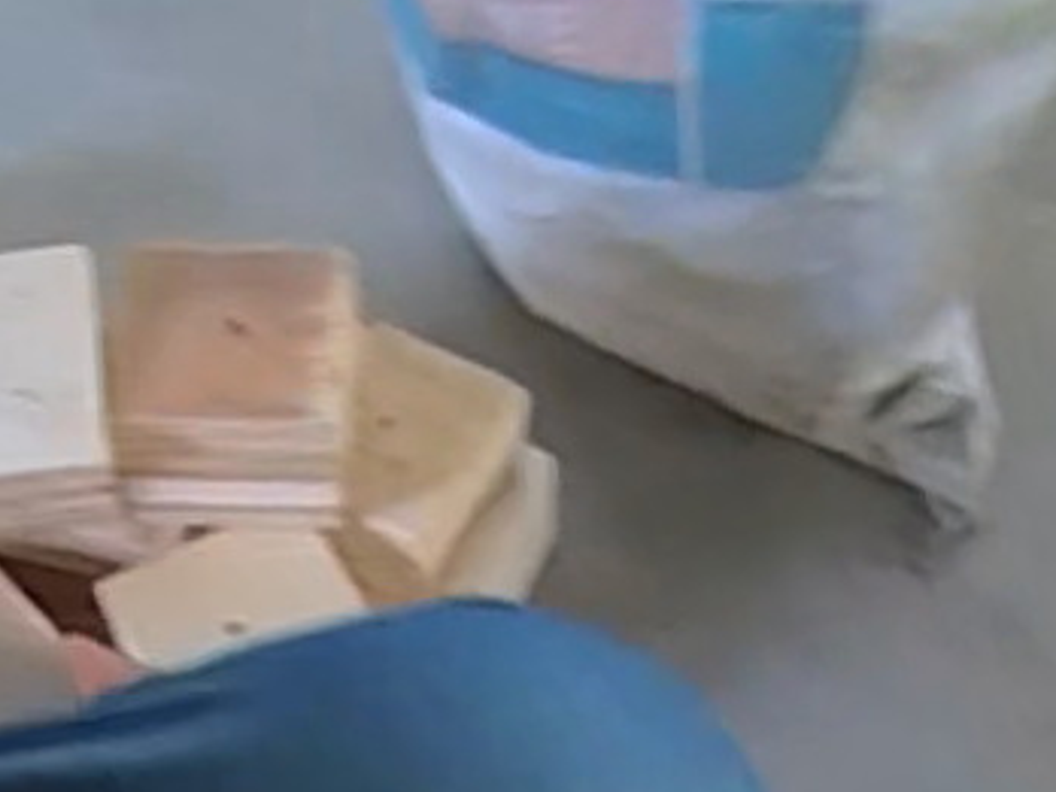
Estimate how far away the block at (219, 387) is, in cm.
75.2
